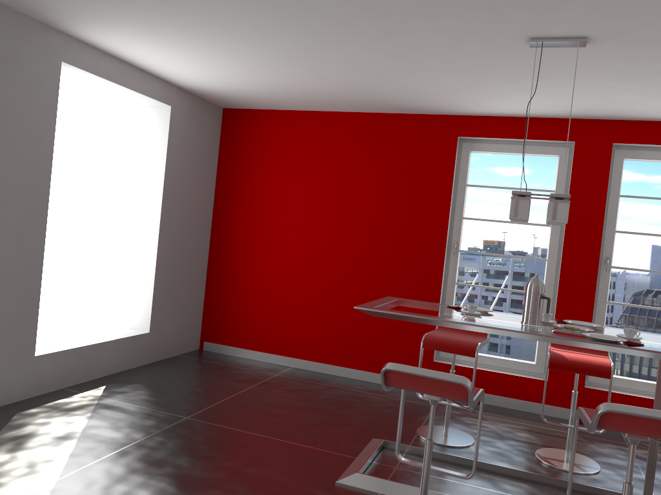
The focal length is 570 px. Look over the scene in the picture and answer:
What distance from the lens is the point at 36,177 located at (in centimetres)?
393

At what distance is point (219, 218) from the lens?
20.0 ft

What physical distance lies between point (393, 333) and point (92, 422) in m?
2.78

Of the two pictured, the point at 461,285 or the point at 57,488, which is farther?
the point at 461,285

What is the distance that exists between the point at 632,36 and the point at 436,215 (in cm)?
253

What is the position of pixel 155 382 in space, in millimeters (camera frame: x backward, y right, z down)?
(-4773, -1461, 1127)

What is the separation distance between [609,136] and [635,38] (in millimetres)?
1962

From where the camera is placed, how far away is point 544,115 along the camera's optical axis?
4952 millimetres

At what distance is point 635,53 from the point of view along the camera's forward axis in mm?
3281

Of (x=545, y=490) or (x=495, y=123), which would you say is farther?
(x=495, y=123)

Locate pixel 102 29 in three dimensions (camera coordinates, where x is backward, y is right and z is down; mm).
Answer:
(-3869, -1542, -1473)

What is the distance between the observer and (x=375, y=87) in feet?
15.1

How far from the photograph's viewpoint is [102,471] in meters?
3.06

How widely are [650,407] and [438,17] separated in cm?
370

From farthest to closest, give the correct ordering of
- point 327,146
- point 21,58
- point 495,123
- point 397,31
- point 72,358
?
point 327,146
point 495,123
point 72,358
point 21,58
point 397,31

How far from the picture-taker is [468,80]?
4.15 metres

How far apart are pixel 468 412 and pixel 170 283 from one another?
2999mm

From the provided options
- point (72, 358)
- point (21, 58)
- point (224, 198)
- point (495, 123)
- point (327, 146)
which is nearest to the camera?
point (21, 58)

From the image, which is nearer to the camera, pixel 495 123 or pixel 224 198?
pixel 495 123

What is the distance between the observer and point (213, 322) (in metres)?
6.11

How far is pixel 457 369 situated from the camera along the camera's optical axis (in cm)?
527

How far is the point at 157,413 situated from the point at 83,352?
955mm

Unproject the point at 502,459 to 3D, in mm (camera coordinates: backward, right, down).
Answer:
(-3831, 1151, 1423)
